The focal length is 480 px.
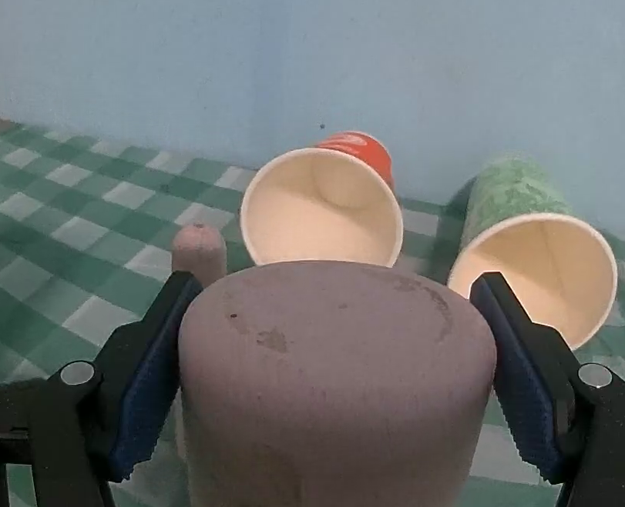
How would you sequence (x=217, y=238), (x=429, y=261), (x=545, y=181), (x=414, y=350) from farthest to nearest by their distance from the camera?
(x=429, y=261), (x=545, y=181), (x=217, y=238), (x=414, y=350)

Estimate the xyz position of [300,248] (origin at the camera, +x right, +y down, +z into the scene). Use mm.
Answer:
(-7, -3, 286)

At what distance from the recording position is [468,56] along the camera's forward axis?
11.56 inches

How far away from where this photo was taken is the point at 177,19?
0.33 m

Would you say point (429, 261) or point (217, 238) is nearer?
point (217, 238)

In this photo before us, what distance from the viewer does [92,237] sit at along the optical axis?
29.4 cm

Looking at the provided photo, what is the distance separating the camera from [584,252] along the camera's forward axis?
0.671 ft

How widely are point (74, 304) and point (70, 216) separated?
0.311 feet

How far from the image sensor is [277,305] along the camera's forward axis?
99 mm

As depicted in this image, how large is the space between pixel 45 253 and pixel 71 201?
0.07 metres

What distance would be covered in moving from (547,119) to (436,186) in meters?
0.10

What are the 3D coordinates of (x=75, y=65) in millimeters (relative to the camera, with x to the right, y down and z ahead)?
(-227, -167, 383)

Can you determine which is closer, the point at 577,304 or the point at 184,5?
the point at 577,304

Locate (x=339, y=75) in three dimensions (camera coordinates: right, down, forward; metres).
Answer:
(0.019, -0.129, 0.326)

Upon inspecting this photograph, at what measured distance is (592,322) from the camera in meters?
0.21

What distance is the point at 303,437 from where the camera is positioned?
7.7 cm

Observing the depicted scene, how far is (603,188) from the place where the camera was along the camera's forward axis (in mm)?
318

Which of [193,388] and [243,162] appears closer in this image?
[193,388]

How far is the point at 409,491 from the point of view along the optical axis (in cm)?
8.2

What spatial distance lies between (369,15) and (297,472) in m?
0.30

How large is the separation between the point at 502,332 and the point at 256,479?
59mm

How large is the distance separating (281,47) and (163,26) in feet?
0.34

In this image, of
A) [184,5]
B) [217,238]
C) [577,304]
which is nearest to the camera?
[217,238]
